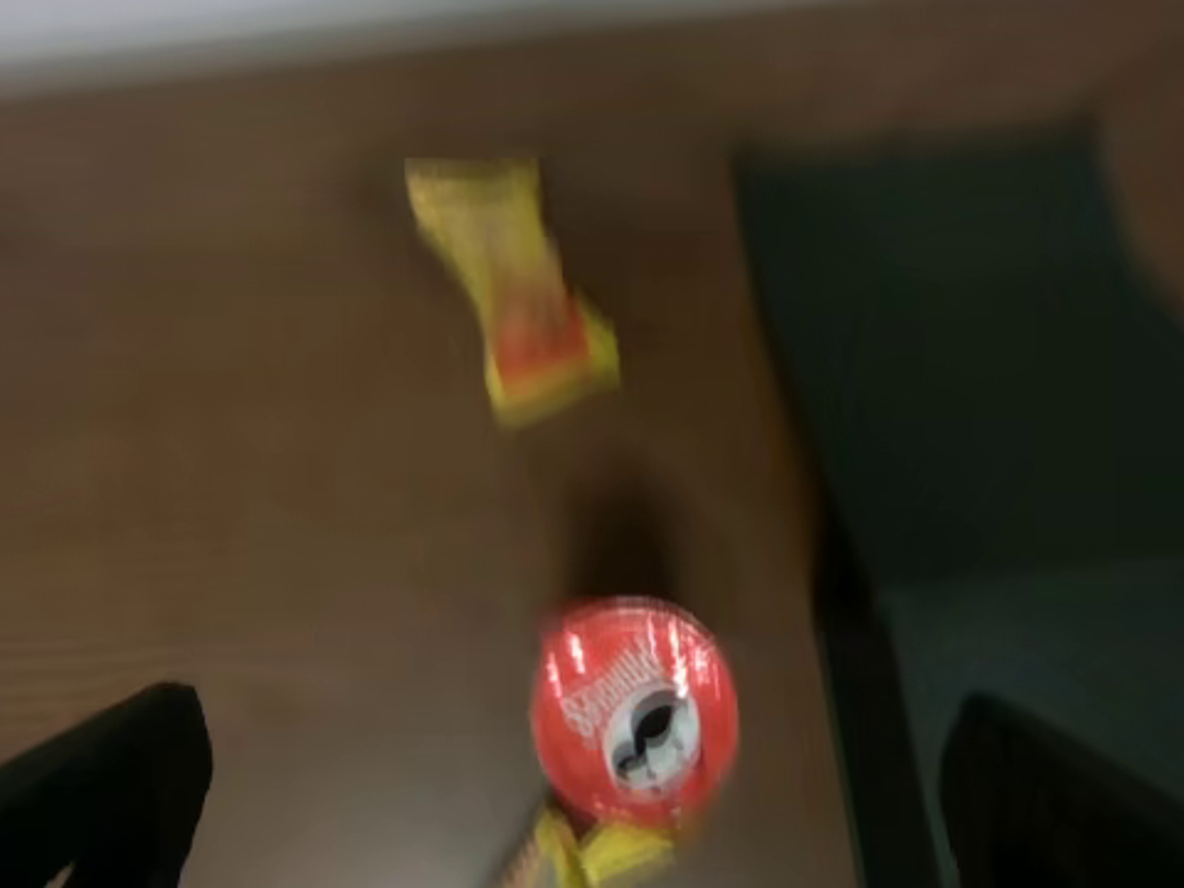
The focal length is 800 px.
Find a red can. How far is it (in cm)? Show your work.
Position in the image: (637, 694)
Edges: (633, 598), (633, 822)
Size in pixels = 822 − 598 = 224 px
Real size ≈ 7.3 cm
Depth = focal length × real size / size in pixels = 800 × 7.3 / 224 = 26.1 cm
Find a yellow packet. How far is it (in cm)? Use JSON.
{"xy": [472, 196], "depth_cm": 38.5}
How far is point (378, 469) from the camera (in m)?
0.39
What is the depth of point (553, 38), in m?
0.44
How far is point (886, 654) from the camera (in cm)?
36.9
